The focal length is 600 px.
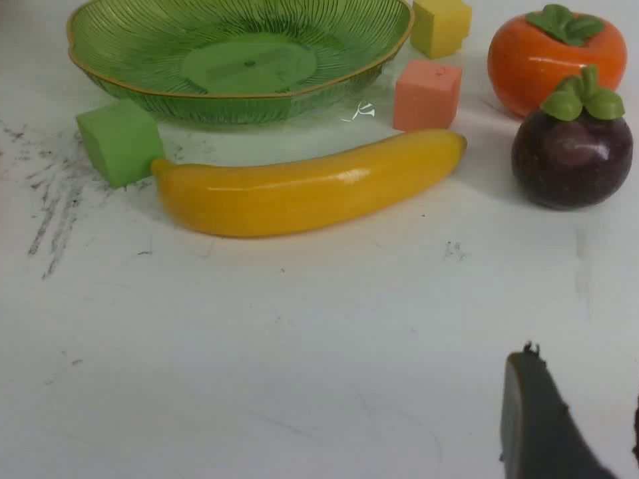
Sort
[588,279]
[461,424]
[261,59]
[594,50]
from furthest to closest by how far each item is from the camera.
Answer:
[261,59]
[594,50]
[588,279]
[461,424]

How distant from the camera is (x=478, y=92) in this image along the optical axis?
1.447 feet

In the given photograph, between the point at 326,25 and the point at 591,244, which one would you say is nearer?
the point at 591,244

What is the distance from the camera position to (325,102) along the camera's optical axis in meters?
0.403

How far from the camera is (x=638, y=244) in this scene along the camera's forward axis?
31.1 cm

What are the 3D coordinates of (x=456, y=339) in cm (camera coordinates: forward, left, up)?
(27.0, -6.2, -4.6)

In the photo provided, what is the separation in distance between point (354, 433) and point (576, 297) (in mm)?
130

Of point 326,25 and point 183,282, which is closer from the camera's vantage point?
point 183,282

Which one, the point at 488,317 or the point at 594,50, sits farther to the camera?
the point at 594,50

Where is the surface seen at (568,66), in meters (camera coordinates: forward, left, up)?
(0.368, -0.154, 0.107)

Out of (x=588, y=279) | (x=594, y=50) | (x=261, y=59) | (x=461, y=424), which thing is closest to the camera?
(x=461, y=424)

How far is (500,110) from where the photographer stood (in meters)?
0.421

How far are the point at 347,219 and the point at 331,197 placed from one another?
21 mm

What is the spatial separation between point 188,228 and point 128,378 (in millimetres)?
99

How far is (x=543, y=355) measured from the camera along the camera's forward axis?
262 mm

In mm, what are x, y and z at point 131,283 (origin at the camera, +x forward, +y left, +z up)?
(308, 94, -22)

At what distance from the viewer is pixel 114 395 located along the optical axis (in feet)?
0.849

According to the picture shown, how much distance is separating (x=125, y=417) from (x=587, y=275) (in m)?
0.225

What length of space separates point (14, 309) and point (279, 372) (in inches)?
5.32

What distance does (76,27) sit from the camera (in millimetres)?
452

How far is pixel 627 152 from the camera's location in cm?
31.0

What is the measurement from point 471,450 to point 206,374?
0.379 ft

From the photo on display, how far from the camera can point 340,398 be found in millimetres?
251
